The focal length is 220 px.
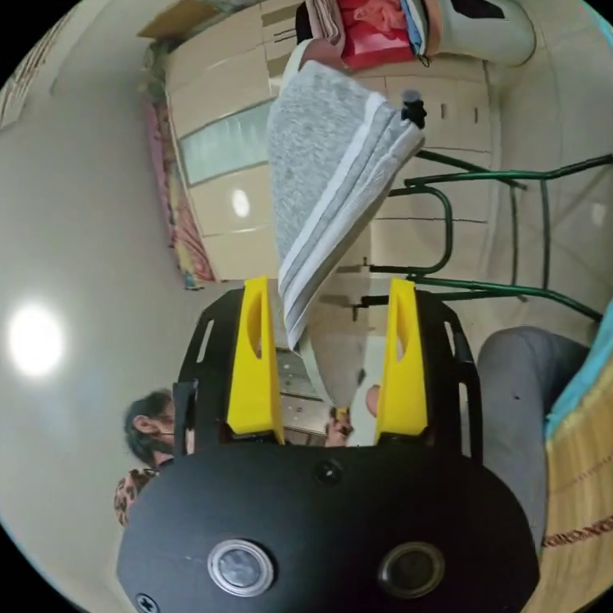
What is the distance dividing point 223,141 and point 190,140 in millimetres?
355

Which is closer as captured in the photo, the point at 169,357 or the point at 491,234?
the point at 491,234

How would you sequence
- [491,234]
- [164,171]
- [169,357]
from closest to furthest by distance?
1. [491,234]
2. [164,171]
3. [169,357]

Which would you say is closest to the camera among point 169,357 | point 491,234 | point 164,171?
point 491,234

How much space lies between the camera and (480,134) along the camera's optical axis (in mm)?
755

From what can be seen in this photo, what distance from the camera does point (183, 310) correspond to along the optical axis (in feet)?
8.244

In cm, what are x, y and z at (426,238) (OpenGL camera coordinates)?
(72.8, 42.0, -119.6)

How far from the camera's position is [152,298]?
6.773ft

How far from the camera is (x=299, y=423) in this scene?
2.364m

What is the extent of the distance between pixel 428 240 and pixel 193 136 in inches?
75.94

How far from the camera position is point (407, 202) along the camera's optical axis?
44.22 inches

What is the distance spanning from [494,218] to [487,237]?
13.6 cm

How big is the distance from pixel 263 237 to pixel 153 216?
1284 mm

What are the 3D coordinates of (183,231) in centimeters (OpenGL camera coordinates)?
(-124.5, 73.5, -198.6)

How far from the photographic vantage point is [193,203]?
174.5 cm

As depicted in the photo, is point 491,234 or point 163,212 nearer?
point 491,234

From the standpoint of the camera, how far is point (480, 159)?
842 mm

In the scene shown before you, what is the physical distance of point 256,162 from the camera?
4.491ft

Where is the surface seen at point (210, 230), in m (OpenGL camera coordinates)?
(-0.883, 0.675, -1.864)

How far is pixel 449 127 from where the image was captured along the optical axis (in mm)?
809

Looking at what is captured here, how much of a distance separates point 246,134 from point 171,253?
1562 mm

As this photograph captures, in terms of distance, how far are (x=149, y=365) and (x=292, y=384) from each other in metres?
1.733
